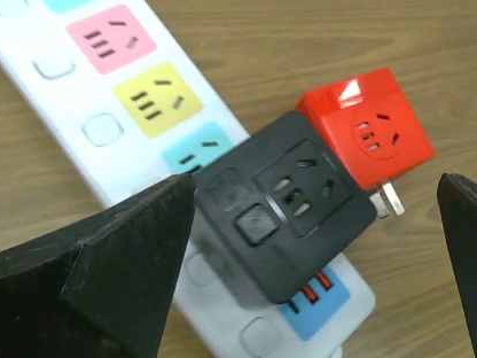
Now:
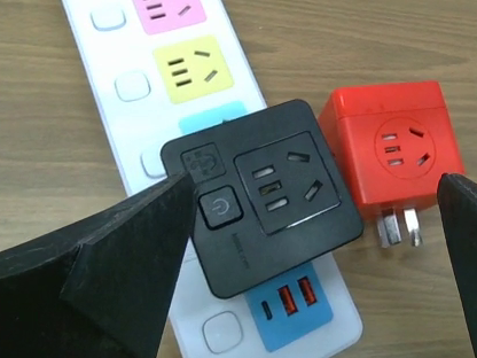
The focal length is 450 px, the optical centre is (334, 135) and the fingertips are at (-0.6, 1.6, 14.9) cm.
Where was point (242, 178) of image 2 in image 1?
[267, 194]
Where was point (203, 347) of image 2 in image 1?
[246, 354]
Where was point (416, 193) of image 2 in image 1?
[396, 169]
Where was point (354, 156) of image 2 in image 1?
[338, 149]
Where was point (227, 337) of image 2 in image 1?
[268, 340]
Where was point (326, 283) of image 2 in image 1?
[336, 267]
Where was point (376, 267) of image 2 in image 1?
[368, 241]
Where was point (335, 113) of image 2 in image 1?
[310, 114]
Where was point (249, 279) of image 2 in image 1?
[297, 282]
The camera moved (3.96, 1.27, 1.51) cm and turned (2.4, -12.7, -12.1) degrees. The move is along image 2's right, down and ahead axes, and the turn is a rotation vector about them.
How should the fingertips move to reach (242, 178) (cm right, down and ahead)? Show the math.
In image 1: (267, 194)
Lens distortion: small
With the camera's turn undone = (267, 194) rotated by (-2.4, 12.7, 12.1) degrees = (354, 208)
Shift in x = 354 - 242 = 112 px
Pixels from centre = 354 - 334 = 20 px
Depth = (focal length × move right - pixels from centre × move ahead) / shift = (450 × 3.96 - 20 × 1.51) / 112 = (1782 - 30.2) / 112 = 1751.8 / 112 = 15.6 cm
Right of the camera = (x - centre x) × depth / focal length = (242 - 334) × 15.6 / 450 = -3.2 cm
Down from the camera = (y - centre y) × depth / focal length = (178 - 135) × 15.6 / 450 = 1.5 cm
From the fingertips = (right, down, depth) - fingertips = (-3.2, 1.5, 15.6) - (-0.6, 1.6, 14.9) = (-2.6, -0.1, 0.7) cm
Between the fingers? maybe
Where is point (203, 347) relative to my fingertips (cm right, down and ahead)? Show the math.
In image 1: (246, 354)
Lens distortion: small
With the camera's turn undone = (246, 354) rotated by (-2.4, 12.7, 12.1) degrees = (300, 358)
Shift in x = 300 - 203 = 97 px
Pixels from centre = 300 - 334 = -34 px
Depth = (focal length × move right - pixels from centre × move ahead) / shift = (450 × 3.96 - (-34) × 1.51) / 97 = (1782 - (-51.34)) / 97 = 1833.34 / 97 = 18.9 cm
Right of the camera = (x - centre x) × depth / focal length = (203 - 334) × 18.9 / 450 = -5.5 cm
Down from the camera = (y - centre y) × depth / focal length = (347 - 135) × 18.9 / 450 = 8.9 cm
From the fingertips = (right, down, depth) - fingertips = (-5.5, 8.9, 18.9) - (-0.6, 1.6, 14.9) = (-4.9, 7.3, 4.0) cm
Between the fingers? no
